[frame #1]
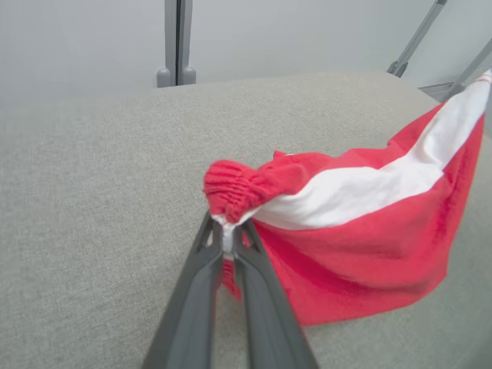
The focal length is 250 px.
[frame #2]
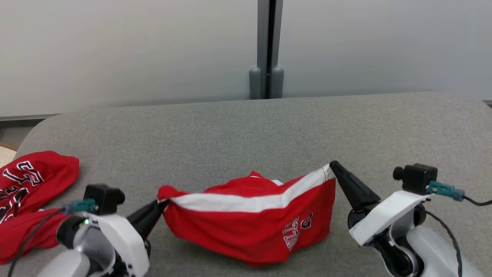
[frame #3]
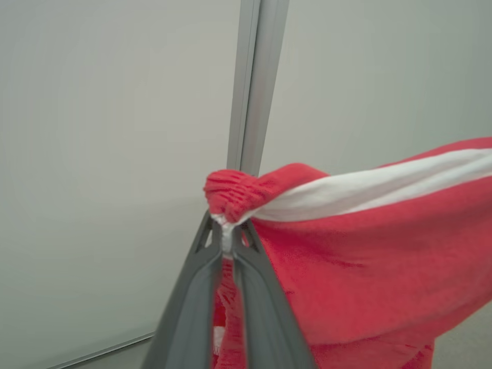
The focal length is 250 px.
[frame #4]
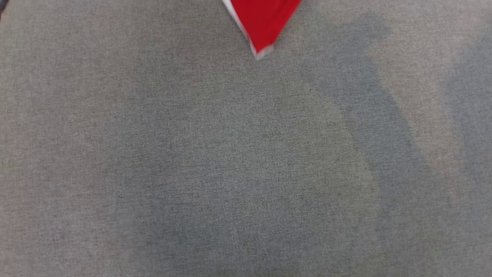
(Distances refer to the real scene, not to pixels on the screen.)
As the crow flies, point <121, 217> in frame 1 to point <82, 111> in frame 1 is 19 cm.
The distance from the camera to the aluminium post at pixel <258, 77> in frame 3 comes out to 40 cm.
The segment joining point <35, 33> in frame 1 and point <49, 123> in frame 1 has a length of 34 cm.
